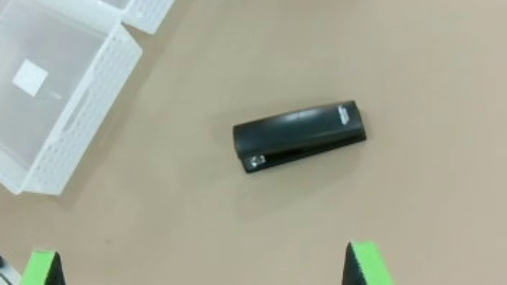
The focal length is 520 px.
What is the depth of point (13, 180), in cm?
53.6
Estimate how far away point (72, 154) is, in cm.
56.3
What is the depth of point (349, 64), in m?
0.494
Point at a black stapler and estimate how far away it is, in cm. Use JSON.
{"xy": [268, 143], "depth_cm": 45.5}
